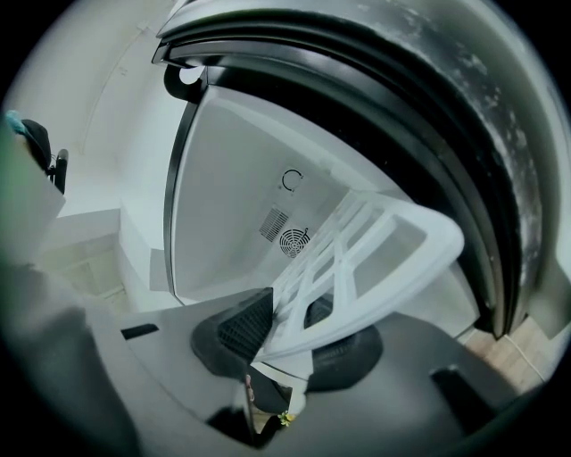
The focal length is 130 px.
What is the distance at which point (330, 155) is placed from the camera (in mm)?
71

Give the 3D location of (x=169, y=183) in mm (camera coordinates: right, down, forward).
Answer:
(-122, -45, 113)

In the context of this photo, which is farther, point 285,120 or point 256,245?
point 256,245

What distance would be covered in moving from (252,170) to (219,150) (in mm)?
80

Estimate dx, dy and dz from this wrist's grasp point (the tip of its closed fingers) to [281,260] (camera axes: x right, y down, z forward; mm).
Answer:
(-4, 39, 248)

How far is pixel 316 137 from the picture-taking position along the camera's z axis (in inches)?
2.66

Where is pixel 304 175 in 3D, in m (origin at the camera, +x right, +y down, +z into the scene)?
(0.039, -0.103, 0.264)

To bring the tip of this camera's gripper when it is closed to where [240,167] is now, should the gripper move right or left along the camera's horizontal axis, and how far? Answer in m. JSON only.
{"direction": "left", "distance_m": 0.053}

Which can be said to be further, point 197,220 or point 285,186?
point 285,186

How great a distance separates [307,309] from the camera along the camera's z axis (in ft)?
0.29

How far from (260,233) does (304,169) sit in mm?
192

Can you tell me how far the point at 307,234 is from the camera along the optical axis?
302mm

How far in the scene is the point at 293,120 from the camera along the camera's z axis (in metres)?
0.07

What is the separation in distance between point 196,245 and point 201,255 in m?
0.04

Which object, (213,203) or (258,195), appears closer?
(213,203)

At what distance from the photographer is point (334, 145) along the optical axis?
0.218ft

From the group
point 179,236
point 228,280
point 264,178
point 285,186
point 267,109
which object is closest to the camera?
point 267,109

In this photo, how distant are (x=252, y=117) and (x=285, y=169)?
18.8cm

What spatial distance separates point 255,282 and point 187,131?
379 millimetres

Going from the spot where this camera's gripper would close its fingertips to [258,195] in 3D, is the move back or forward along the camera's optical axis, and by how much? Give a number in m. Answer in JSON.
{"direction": "forward", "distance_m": 0.161}

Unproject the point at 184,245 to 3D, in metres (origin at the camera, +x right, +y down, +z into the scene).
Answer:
(-0.146, 0.027, 0.166)

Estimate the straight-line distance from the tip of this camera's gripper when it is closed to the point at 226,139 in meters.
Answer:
0.15

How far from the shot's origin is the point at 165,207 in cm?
12.8

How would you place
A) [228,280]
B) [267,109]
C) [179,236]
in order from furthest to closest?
[228,280] → [179,236] → [267,109]

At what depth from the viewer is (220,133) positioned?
104mm

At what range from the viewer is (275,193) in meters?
0.30

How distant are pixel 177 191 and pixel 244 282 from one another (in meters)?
0.31
